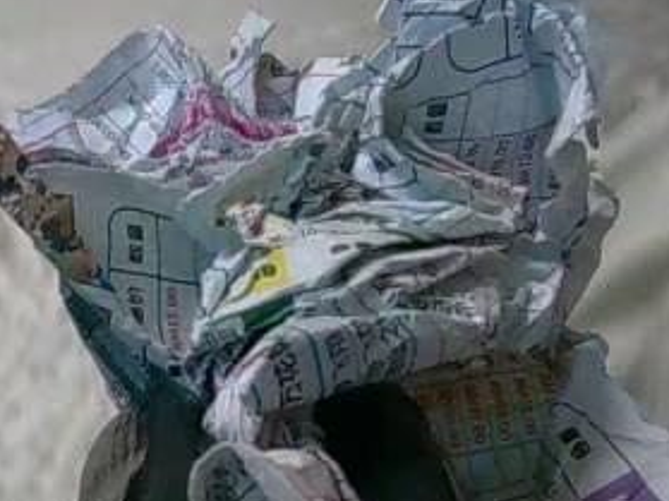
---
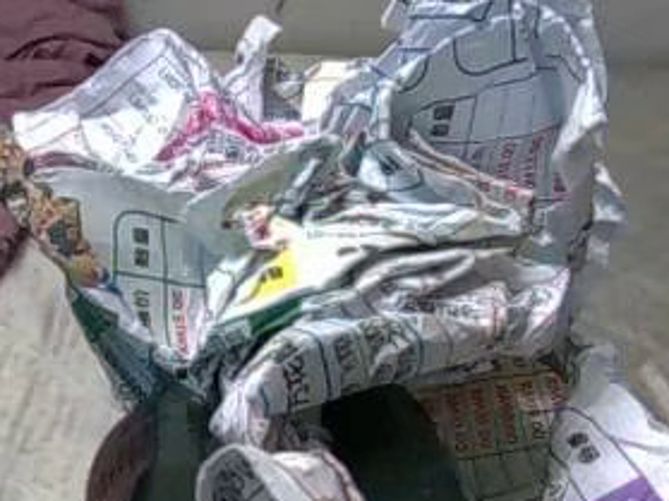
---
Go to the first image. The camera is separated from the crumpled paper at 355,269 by 9 cm.
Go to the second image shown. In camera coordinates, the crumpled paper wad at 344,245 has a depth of 10 cm.
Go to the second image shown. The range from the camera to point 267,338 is 9 cm.
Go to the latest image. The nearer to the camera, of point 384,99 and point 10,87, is point 384,99.
